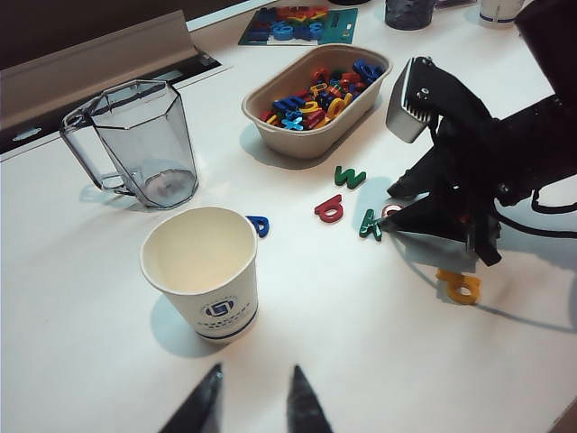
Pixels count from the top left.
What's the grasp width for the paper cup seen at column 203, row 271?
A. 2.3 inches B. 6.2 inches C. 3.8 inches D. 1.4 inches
C.
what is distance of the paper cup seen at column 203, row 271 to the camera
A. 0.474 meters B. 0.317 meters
B.
